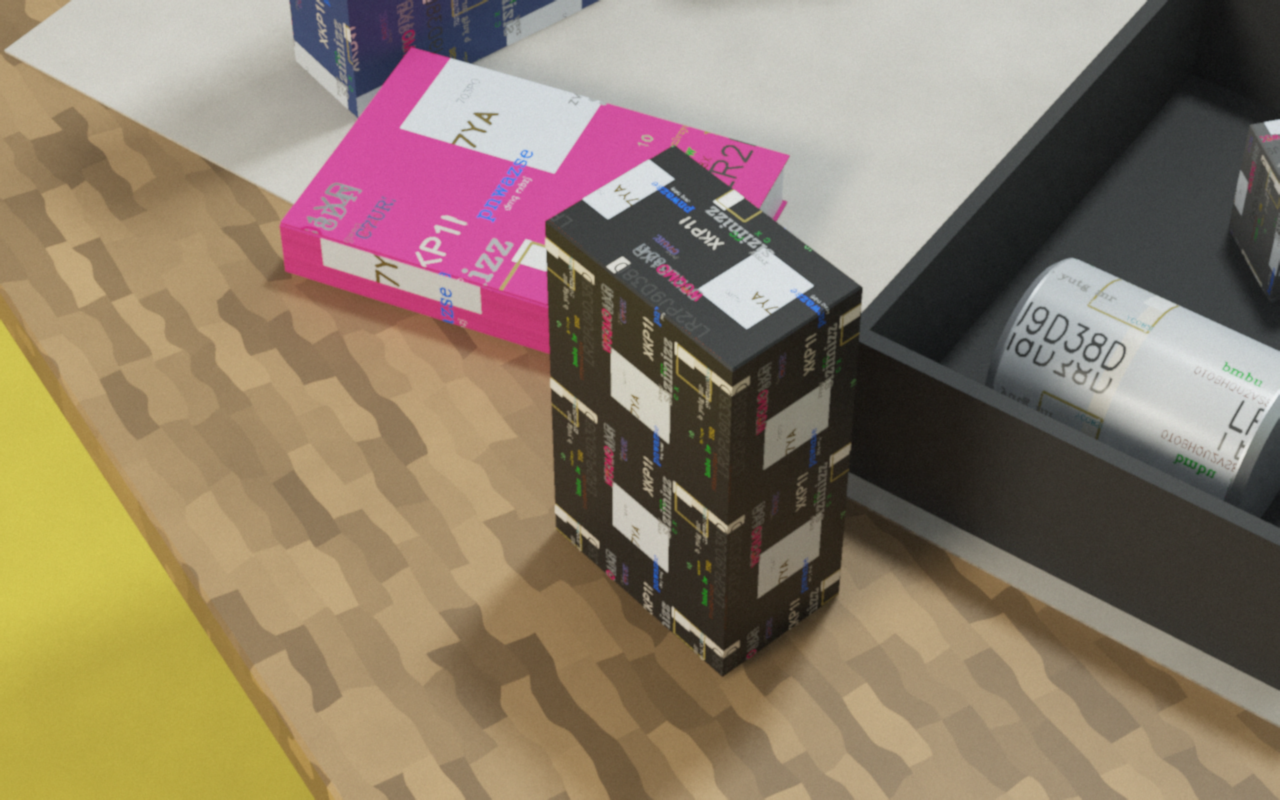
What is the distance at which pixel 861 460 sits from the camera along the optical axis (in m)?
1.123

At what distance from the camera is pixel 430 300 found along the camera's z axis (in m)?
1.185

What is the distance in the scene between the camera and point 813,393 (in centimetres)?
98.8

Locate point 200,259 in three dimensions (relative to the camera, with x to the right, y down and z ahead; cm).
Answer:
(-18.9, -6.0, 121.8)

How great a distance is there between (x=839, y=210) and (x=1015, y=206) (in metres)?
0.099

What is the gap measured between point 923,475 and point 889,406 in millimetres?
34

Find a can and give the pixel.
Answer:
(1146, 381)

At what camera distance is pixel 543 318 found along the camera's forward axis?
1164 millimetres

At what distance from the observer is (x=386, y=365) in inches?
46.26

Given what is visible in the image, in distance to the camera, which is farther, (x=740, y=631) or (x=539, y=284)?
(x=539, y=284)

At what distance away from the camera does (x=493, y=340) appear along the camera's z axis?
1185 mm

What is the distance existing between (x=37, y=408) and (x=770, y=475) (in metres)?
1.195

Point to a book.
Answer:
(481, 191)

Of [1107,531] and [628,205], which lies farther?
[1107,531]

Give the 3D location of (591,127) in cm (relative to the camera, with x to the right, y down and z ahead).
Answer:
(-2.1, -11.8, 123.2)

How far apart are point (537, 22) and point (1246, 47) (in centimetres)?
32.2

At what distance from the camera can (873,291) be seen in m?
1.202

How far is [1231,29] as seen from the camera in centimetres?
126.4

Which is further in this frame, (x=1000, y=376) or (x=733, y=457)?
(x=1000, y=376)
